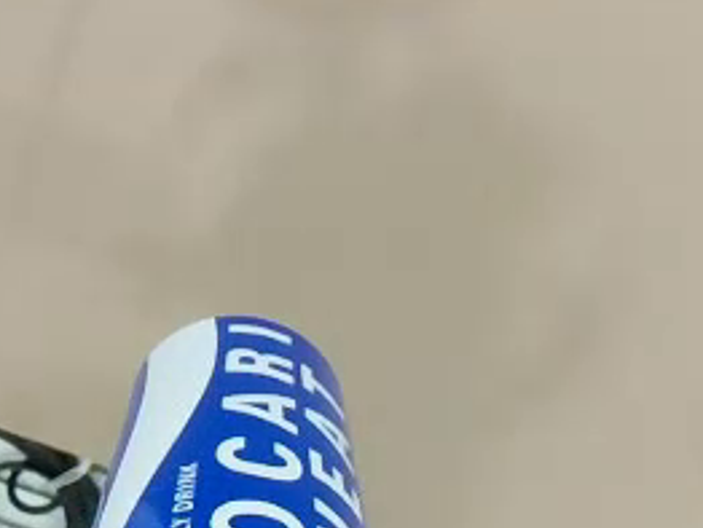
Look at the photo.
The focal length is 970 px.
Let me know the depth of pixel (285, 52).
about 0.408 m

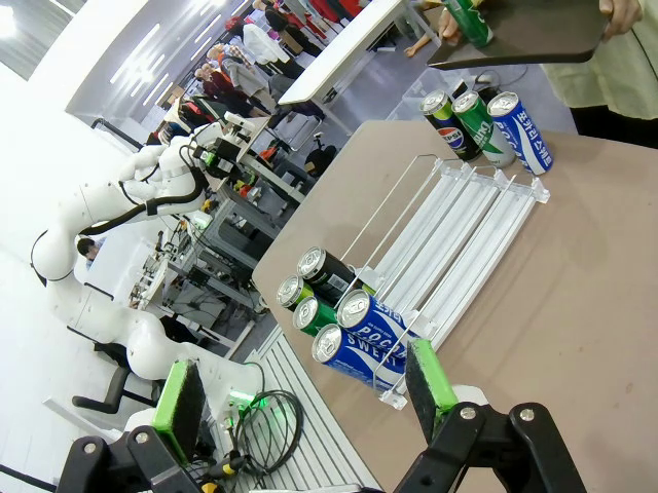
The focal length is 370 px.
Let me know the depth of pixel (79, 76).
about 3.177 m

